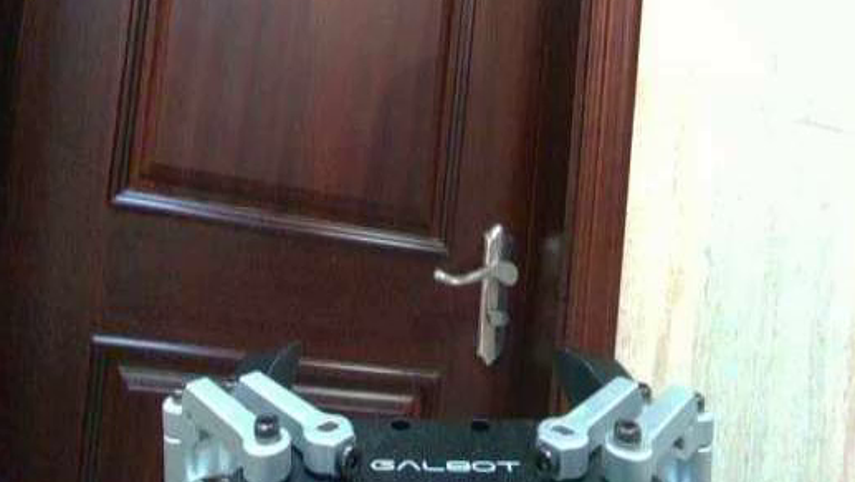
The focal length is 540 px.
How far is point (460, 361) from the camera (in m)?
0.724
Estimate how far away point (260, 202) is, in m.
0.678
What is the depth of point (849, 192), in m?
0.765
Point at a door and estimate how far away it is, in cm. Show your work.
Pixel: (311, 108)
Edges: (11, 161), (541, 183)
Apparent span = √((541 − 11)² + (183 − 161)²) = 530 px
Real span ≈ 66.0 cm
Distance = focal length × real span ÷ apparent span = 540 × 66.0 ÷ 530 = 67.2 cm
